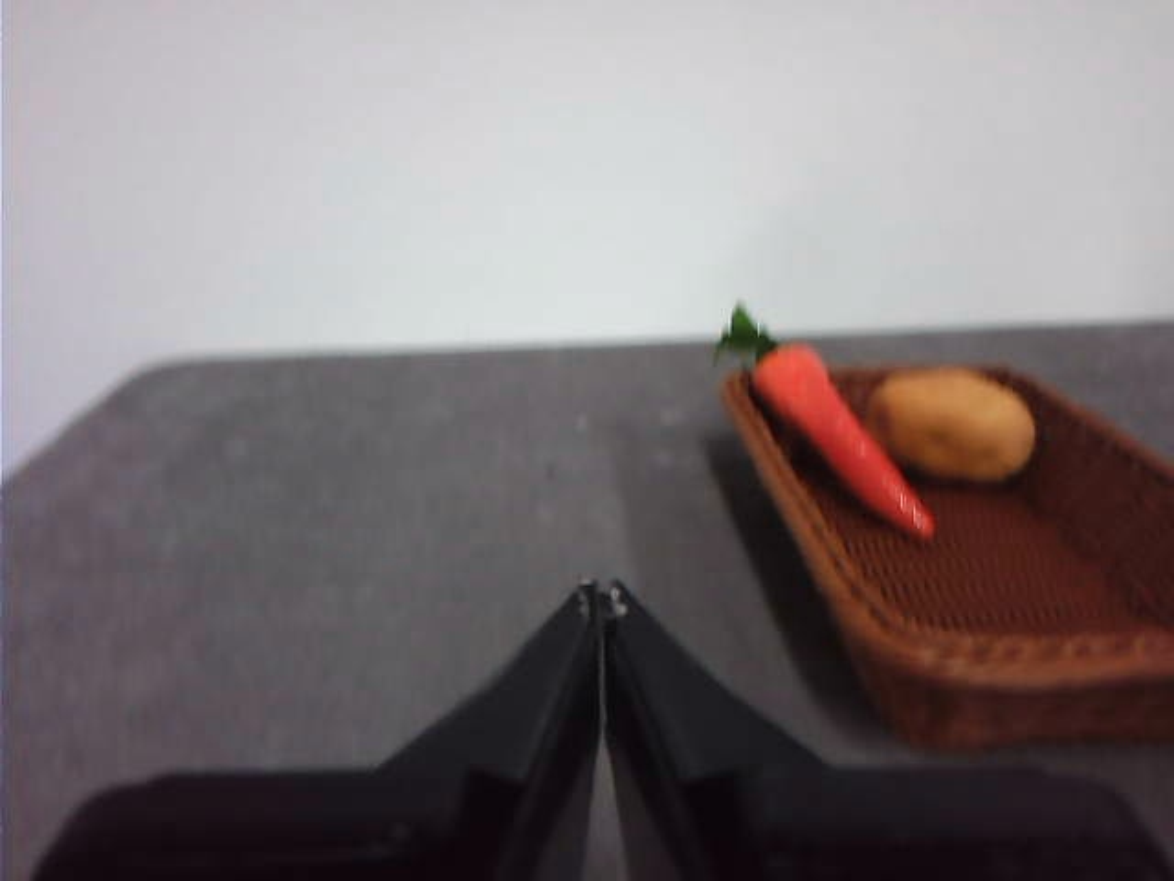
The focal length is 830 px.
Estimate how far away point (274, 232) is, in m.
0.687
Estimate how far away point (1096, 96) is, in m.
0.718
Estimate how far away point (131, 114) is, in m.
0.640
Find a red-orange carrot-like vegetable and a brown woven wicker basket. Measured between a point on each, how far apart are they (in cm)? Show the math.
Red-orange carrot-like vegetable: pixel (844, 430), depth: about 44.7 cm
Brown woven wicker basket: pixel (956, 606), depth: about 37.3 cm
Gap in the image plane: about 8.4 cm
Depth gap = 44.7 - 37.3 = 7.4 cm
Total distance = sqrt(gap in the image plane^2 + depth gap^2) = sqrt(8.4^2 + 7.4^2) = 11.2 cm
